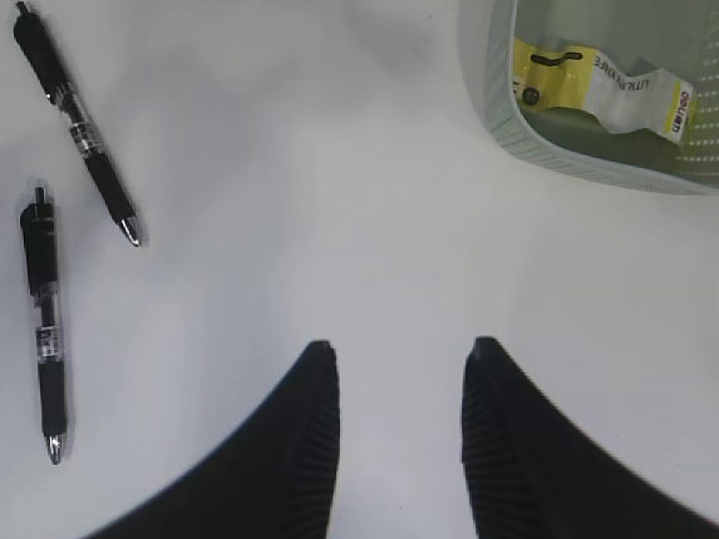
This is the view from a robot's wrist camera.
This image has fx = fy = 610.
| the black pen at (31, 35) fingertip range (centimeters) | 32.1 |
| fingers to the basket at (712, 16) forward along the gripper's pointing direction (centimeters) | 30.2 |
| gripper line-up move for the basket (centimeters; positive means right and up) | +20.1, +3.3 |
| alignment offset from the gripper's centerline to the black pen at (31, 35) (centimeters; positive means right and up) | -19.3, +2.9 |
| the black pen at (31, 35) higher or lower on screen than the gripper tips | higher |
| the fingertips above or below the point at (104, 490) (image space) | above |
